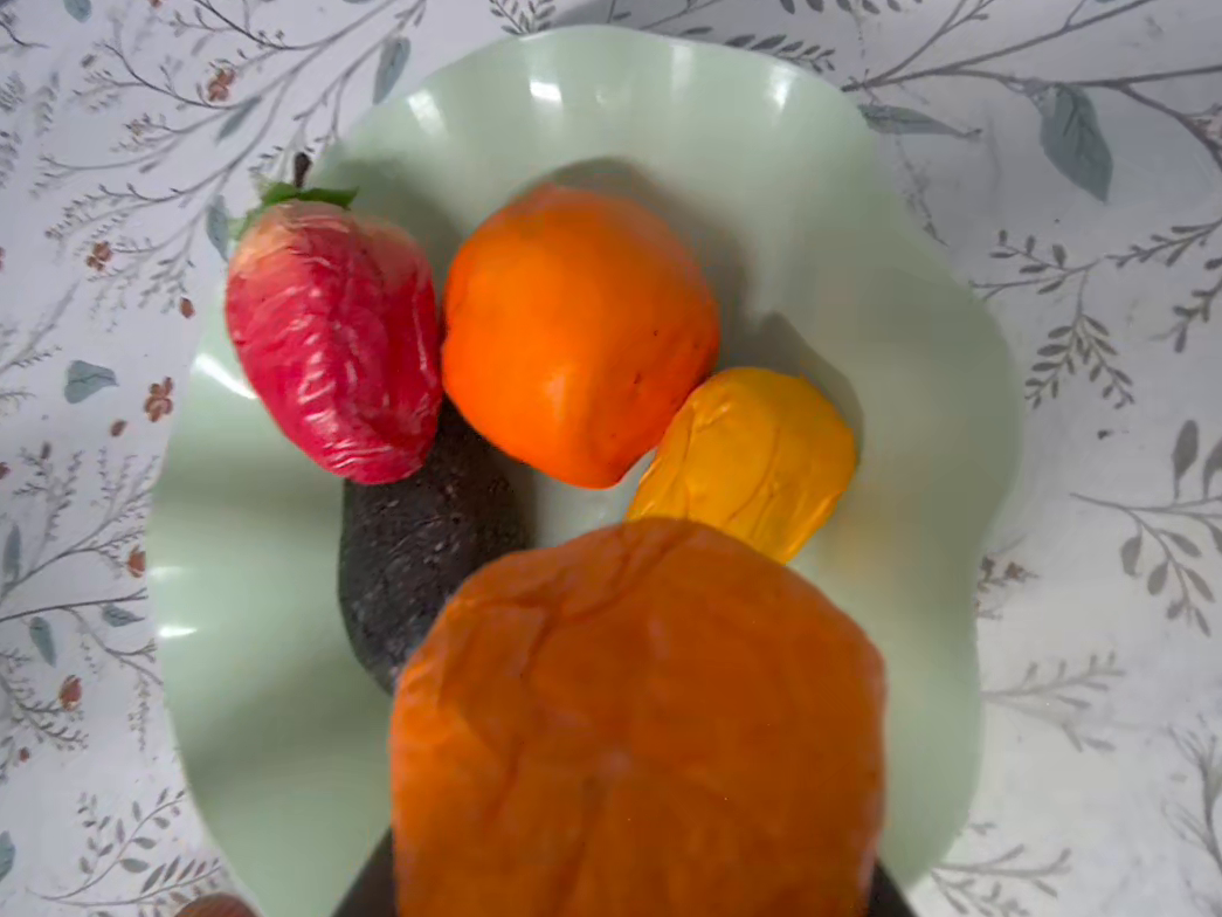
**Question:** Pushing it toward the image centre, which direction does the red fruit located at 330,292 go: left or right?
**Answer:** right

**Question:** Suppose a toy car drives from the red fruit located at 330,292 straight to the photo's right side. Does it have to cross the middle of the photo?
**Answer:** yes

